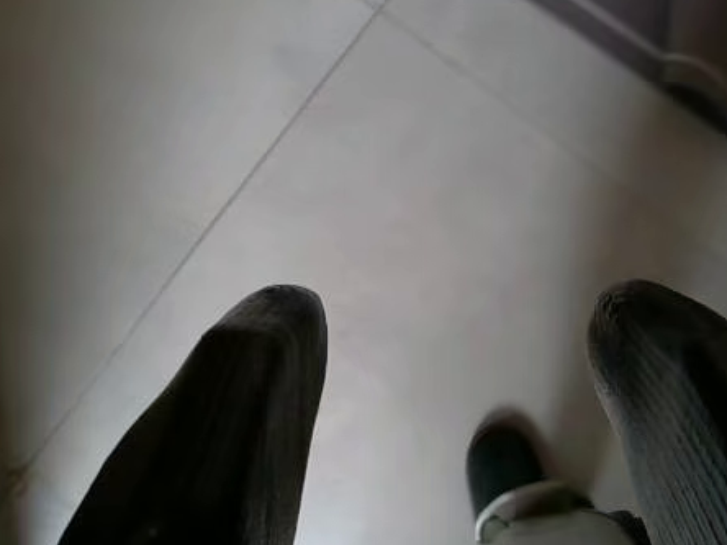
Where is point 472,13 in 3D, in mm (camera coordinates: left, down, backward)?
(-111, -263, -656)

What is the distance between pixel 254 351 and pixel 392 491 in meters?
0.598

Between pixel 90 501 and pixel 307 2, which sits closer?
pixel 90 501

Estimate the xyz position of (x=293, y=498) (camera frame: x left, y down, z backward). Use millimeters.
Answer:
(9, 29, -86)

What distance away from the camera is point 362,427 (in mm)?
642

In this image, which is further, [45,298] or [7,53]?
[7,53]

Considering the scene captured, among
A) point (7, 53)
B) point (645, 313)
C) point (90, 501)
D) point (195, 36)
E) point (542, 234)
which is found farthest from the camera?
point (7, 53)

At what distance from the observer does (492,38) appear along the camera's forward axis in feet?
2.138

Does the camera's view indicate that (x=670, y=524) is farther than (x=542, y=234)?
No

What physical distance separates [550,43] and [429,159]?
0.557ft

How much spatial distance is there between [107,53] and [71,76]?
0.060 metres

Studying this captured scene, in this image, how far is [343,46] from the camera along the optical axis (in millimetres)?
673

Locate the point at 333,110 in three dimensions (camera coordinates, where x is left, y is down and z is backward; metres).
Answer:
(0.030, -0.164, -0.669)

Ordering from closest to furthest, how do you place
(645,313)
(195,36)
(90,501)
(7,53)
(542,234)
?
(90,501), (645,313), (542,234), (195,36), (7,53)

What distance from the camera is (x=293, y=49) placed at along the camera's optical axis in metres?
0.683

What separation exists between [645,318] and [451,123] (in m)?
0.591

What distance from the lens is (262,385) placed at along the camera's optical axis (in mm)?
70

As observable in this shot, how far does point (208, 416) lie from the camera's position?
0.215 ft

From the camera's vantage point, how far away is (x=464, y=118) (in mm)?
650

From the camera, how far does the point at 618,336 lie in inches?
3.56

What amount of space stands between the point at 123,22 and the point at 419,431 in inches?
23.30

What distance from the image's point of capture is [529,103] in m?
0.643

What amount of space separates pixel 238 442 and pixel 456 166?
1.988 ft
